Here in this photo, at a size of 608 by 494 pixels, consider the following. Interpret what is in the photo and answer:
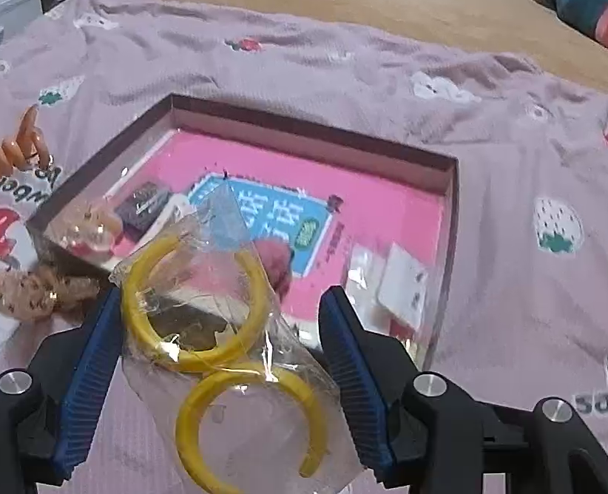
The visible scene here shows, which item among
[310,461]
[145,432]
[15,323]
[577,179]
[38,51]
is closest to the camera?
[310,461]

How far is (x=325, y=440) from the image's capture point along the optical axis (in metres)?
0.103

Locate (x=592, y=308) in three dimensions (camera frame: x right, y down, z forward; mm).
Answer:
(238, 57, 316)

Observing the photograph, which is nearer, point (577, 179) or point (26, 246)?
point (26, 246)

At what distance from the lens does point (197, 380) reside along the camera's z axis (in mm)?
100

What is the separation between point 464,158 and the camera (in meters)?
0.450

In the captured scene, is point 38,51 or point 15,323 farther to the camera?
point 38,51

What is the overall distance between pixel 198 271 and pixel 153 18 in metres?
0.732

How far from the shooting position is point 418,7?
86.0 cm

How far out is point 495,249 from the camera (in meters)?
0.355

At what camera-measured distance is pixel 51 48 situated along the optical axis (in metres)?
0.582

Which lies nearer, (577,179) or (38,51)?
(577,179)

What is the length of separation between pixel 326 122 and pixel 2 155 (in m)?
0.360

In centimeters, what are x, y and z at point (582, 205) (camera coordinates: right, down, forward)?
(28.6, -3.1, 39.9)

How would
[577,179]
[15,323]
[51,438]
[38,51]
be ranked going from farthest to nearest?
[38,51]
[577,179]
[15,323]
[51,438]

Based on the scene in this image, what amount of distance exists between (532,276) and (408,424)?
31.2 cm

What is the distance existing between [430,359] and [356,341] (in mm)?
182

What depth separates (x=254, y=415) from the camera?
0.331 ft

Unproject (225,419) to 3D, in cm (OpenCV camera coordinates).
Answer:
(-1.7, 4.1, 10.0)

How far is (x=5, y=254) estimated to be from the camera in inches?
12.82

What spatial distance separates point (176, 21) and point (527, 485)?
767 mm

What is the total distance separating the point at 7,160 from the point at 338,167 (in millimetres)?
322

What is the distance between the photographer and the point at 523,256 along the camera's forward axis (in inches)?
13.78
